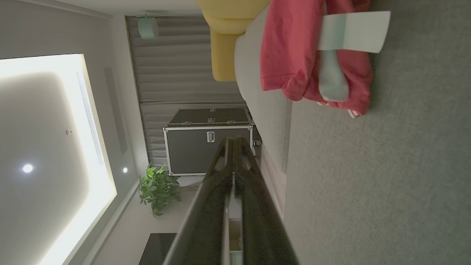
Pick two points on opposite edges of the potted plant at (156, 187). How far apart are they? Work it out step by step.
Physical span ≈ 62.3 cm
Edges: (146, 175), (170, 203)
Apparent span = √((170 - 146)² + (203 - 175)²) = 37 px
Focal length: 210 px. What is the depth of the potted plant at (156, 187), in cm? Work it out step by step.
Distance from the camera = focal length · physical span / apparent span = 210 · 62.3 / 37 = 353.6 cm
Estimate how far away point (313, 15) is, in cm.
16.0
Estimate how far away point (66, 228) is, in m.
2.535
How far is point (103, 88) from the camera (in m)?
3.221
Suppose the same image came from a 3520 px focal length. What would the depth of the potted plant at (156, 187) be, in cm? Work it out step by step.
Distance from the camera = focal length · physical span / apparent span = 3520 · 62.3 / 37 = 5926.9 cm
